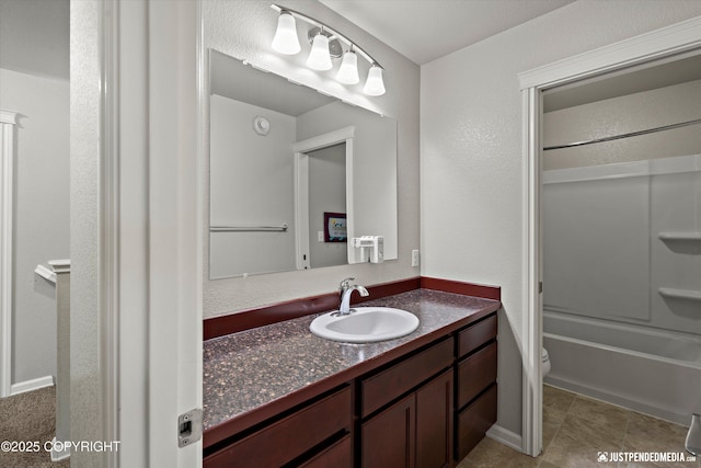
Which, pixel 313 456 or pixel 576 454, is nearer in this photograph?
pixel 313 456

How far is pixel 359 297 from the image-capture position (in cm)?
193

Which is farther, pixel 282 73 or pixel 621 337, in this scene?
pixel 621 337

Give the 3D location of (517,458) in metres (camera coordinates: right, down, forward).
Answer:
(0.90, 1.21, 1.85)

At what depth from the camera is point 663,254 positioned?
264 centimetres

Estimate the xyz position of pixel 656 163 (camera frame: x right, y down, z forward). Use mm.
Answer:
(2355, -539, 2625)

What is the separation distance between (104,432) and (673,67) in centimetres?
335

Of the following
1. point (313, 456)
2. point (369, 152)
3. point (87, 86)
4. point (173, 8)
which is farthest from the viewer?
point (369, 152)

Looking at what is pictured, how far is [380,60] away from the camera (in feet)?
6.85

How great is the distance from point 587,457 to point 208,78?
262 centimetres

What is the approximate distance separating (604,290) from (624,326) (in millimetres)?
303

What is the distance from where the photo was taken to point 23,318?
2393mm

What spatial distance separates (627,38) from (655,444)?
216cm

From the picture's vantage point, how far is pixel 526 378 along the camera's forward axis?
1.91 m

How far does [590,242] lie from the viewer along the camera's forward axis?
2.96 meters

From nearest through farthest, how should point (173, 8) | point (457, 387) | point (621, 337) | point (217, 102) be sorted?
point (173, 8)
point (217, 102)
point (457, 387)
point (621, 337)

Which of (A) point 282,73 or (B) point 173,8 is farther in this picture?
(A) point 282,73

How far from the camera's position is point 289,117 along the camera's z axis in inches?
64.1

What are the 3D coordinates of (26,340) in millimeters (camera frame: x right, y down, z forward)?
(-2286, 750, 2410)

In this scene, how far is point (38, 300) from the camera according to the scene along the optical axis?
2.45 meters

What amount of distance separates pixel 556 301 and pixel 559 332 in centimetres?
27

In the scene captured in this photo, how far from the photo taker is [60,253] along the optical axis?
98.6 inches

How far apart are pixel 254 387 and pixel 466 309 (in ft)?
4.10
